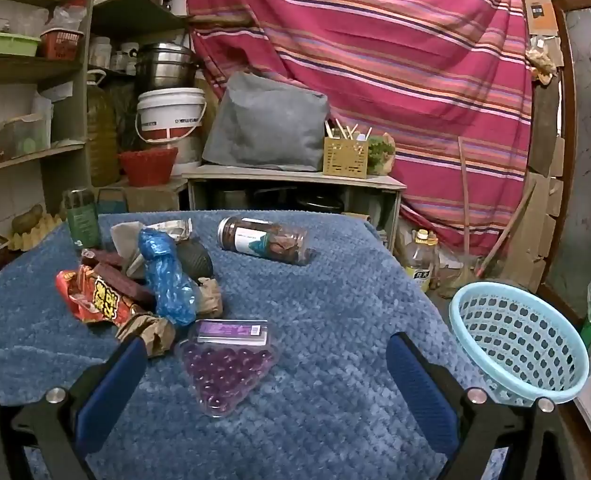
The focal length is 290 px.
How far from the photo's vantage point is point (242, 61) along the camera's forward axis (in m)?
1.122

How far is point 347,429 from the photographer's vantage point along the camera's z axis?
0.181 metres

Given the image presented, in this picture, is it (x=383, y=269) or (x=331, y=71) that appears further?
(x=331, y=71)

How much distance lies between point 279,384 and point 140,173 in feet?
2.999

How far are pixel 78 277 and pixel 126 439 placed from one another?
0.684 feet

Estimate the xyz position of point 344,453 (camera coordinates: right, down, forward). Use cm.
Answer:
(3.9, 14.8, 16.1)

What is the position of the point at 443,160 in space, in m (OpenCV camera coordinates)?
(0.773, -0.409, 1.325)

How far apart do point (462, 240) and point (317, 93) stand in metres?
1.089

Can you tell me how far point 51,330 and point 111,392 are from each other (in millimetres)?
285

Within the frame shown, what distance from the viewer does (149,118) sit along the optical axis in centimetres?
100.9

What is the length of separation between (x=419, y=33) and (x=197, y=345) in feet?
4.901

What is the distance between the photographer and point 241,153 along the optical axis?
1.076 metres

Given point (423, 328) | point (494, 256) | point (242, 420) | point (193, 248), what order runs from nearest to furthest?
point (242, 420) < point (423, 328) < point (193, 248) < point (494, 256)

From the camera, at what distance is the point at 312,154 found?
99.5 cm

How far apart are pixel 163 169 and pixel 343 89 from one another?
2.779 ft

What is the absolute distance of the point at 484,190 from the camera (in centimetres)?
134.8

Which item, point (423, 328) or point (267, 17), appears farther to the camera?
point (267, 17)

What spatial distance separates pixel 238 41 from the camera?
107.9 centimetres

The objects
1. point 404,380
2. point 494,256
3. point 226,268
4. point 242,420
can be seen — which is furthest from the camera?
point 494,256

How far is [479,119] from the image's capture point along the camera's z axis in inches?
48.69

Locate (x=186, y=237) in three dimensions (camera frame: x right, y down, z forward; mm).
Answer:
(-172, -5, 438)

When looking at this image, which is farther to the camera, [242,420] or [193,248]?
[193,248]

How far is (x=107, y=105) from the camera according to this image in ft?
2.910
